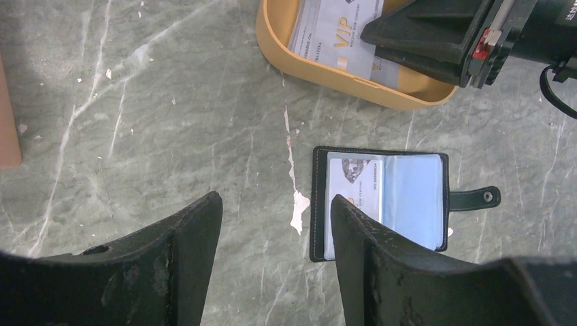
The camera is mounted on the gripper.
Query: Do you know how far the fingertips are from the black card holder at (482, 198)? Roughly is fine. Reply in plain English.
Result: From the end effector fingertips to the black card holder at (482, 198) it is 29 cm.
Query: Along the gripper's forward direction, how far do the fingertips have left to the silvery credit card at (355, 169)? Roughly is fine. Reply in plain English.
Result: The forward offset of the silvery credit card at (355, 169) from the gripper's fingertips along the gripper's pointing direction is 9 cm.
Query: How far is the silvery credit card at (355, 169) laterally from where the fingertips are? Roughly is fine. Reply in plain English.
Result: The off-center distance of the silvery credit card at (355, 169) from the gripper centerline is 7 cm right.
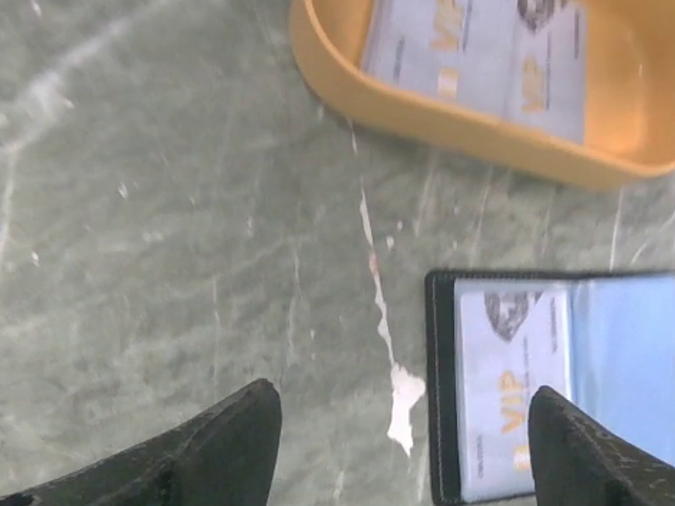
Query: Do you know how far the fingertips are from the silvery credit card at (512, 313)? Roughly is fine. Reply in plain English.
Result: From the end effector fingertips to the silvery credit card at (512, 313) it is 14 cm.
